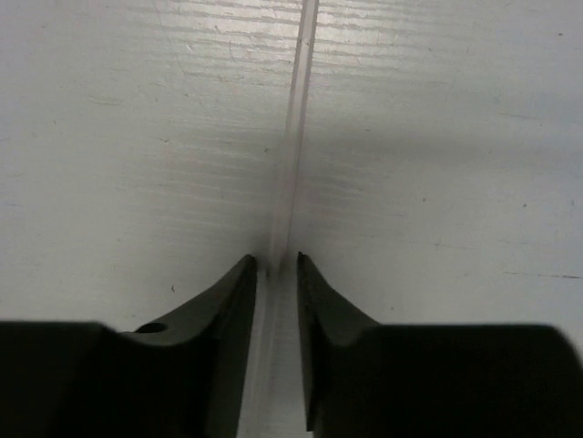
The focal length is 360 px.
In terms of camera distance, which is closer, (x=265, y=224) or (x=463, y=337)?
(x=463, y=337)

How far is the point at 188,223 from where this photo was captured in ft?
0.475

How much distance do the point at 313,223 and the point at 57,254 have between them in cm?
10.9

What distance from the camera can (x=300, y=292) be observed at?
142 millimetres

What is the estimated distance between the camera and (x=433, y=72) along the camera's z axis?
0.127m

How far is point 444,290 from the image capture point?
6.06 inches

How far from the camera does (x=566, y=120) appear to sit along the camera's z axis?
0.131m

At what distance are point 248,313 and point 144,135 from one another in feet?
0.253

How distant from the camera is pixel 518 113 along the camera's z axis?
131 millimetres

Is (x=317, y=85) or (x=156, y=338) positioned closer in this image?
(x=156, y=338)

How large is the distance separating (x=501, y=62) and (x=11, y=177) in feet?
0.622

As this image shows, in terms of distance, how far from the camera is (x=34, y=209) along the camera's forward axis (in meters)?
0.143

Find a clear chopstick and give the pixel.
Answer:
(296,100)

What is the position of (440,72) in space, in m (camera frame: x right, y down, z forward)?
(0.053, -0.054, 0.127)

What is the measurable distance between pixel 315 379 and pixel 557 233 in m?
0.130

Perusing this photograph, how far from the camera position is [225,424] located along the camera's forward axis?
9.0 cm

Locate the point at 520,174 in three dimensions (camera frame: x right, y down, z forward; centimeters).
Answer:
(8.9, -1.9, 13.8)
